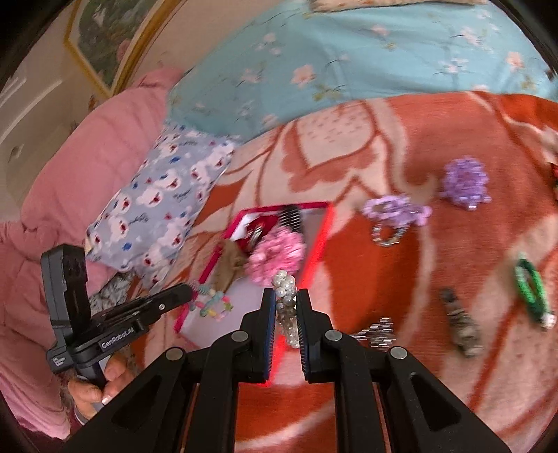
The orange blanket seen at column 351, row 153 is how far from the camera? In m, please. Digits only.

0.406

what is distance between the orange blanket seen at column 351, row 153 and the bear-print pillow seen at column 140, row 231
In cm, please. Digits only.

54.7

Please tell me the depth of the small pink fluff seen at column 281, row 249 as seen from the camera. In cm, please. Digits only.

29.5

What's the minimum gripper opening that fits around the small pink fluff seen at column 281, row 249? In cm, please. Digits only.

9.4

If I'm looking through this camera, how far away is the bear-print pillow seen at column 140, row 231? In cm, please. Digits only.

47.7

